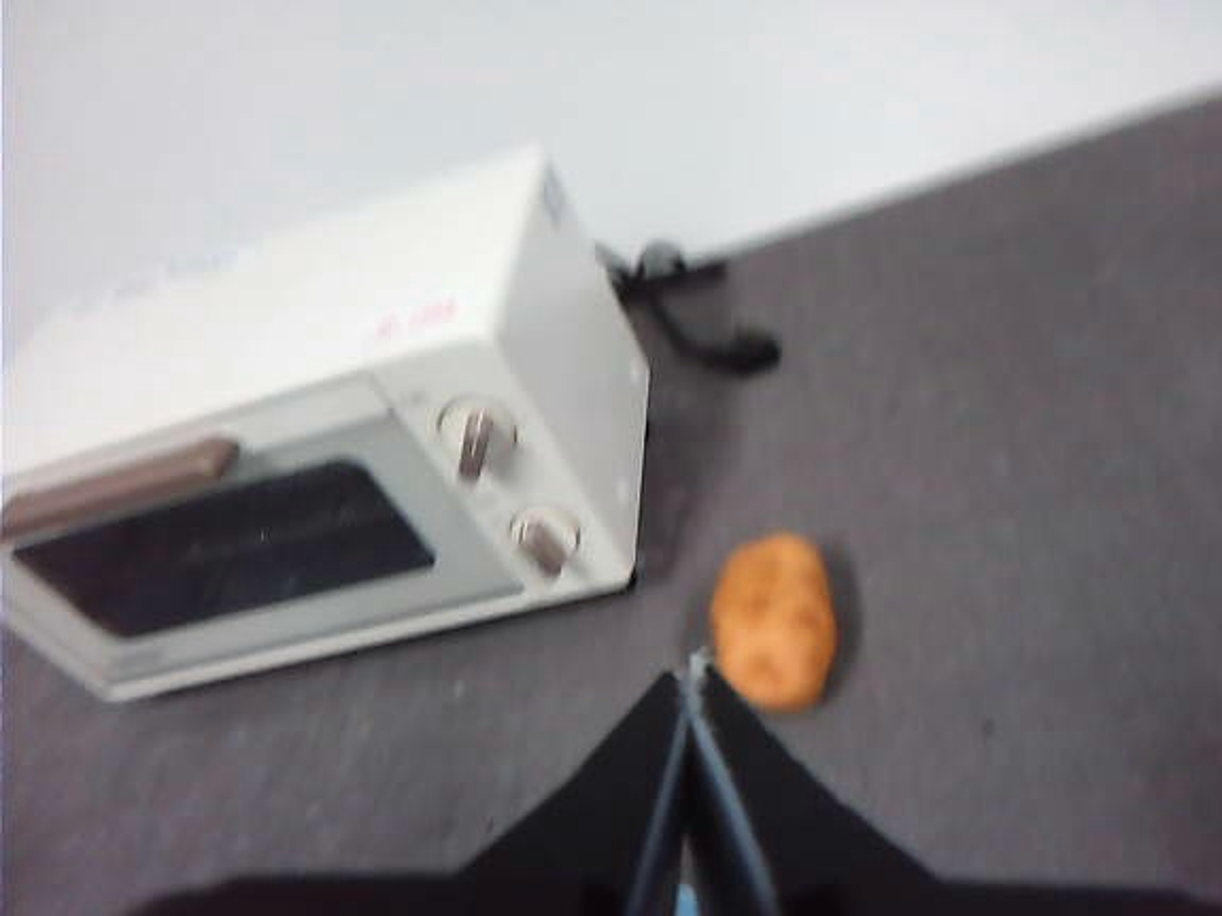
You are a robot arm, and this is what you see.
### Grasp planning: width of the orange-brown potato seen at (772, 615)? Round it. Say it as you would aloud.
Two inches.

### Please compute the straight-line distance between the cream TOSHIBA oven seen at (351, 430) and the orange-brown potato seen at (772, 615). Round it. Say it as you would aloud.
Nine inches.

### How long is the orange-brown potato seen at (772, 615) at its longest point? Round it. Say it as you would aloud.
Three inches.

